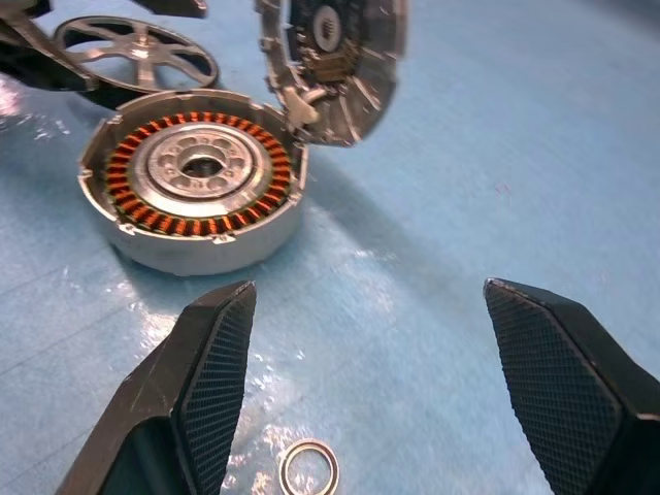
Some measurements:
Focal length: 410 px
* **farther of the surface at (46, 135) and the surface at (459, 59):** surface at (459, 59)
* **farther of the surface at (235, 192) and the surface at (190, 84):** surface at (190, 84)
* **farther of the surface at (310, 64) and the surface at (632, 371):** surface at (310, 64)
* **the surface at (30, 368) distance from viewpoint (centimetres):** 16
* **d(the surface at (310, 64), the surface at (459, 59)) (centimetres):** 20
